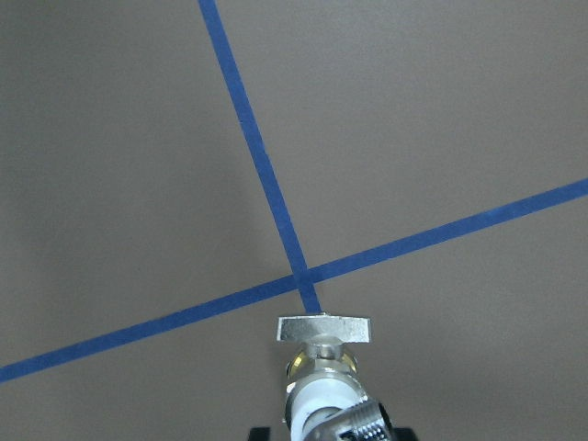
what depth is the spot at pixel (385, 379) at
Roughly 11 in.
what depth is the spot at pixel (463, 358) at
Roughly 11 in.
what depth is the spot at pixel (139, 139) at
Roughly 11 in.
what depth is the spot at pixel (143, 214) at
Roughly 11 in.
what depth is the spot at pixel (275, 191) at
Roughly 11 in.
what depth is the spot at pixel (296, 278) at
Roughly 11 in.
